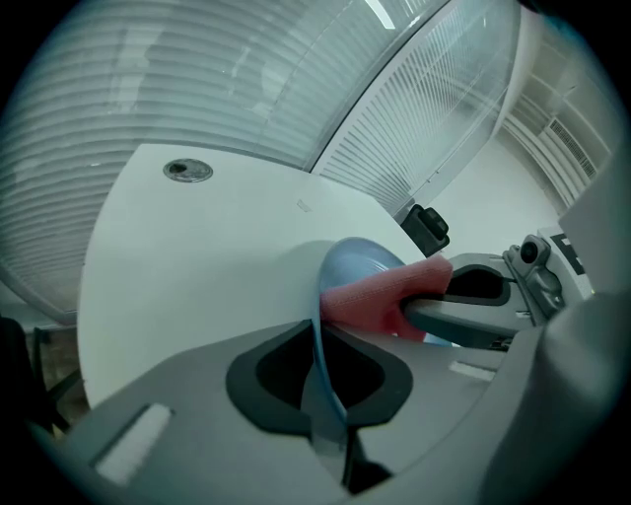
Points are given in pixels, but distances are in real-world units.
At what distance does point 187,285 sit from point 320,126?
0.414 metres

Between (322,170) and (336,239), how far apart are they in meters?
0.276

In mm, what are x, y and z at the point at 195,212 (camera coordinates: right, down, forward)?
(-117, -37, 123)

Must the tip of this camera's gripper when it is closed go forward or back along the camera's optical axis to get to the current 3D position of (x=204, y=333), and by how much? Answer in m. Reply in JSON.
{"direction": "back", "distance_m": 0.034}

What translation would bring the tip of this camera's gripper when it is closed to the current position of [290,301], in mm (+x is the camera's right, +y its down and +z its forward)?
(-28, -8, 16)

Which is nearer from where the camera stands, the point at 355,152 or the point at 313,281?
the point at 313,281

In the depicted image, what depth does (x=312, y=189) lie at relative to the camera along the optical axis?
30.5 cm

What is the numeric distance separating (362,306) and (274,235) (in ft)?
0.383

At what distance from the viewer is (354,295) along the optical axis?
10.7 cm

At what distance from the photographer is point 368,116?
0.311 m

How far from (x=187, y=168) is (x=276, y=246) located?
16.5 centimetres

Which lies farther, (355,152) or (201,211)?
(355,152)

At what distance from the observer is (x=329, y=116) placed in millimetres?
289

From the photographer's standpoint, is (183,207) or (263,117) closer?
(183,207)

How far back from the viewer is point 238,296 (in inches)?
4.09

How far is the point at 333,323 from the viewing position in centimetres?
10.1

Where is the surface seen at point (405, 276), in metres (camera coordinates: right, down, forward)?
(0.072, 0.021, 0.104)

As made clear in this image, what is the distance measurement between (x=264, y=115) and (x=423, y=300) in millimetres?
384

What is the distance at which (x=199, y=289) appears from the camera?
9.0 cm

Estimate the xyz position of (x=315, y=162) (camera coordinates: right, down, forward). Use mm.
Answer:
(5, -240, 372)

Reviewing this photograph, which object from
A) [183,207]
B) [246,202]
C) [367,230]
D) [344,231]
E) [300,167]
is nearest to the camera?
[183,207]

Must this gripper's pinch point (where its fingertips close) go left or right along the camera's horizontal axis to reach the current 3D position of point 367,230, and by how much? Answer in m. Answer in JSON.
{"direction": "right", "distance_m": 0.118}

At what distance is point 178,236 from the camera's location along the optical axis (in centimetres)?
10.1

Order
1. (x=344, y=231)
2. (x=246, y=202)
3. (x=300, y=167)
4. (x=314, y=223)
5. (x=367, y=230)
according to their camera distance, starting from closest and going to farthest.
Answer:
1. (x=246, y=202)
2. (x=314, y=223)
3. (x=344, y=231)
4. (x=367, y=230)
5. (x=300, y=167)

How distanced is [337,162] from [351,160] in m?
0.060

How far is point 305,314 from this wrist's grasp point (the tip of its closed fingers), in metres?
0.022

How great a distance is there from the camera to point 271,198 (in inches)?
8.11
